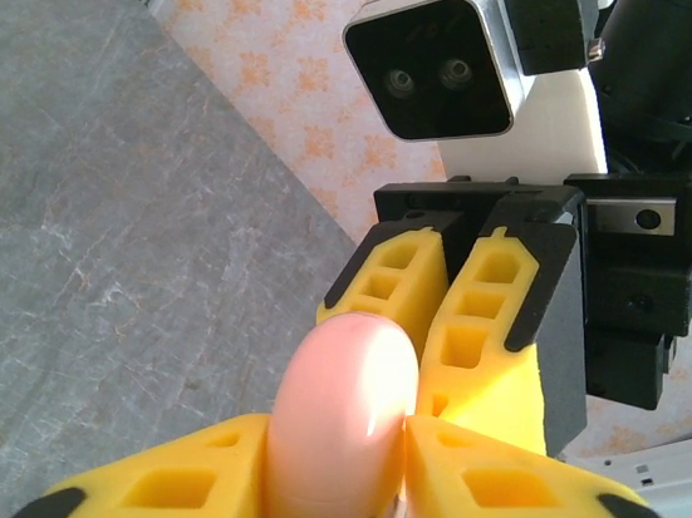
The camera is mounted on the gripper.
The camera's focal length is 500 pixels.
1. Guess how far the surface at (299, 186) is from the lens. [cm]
Maybe 69.0cm.
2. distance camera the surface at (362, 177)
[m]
Roughly 0.724m.
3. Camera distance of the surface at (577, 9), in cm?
That's 11.5cm.
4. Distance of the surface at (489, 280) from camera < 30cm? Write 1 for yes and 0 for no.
1
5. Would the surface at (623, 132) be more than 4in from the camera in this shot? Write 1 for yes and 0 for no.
1
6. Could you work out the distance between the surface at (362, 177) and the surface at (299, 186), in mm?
97mm or so.
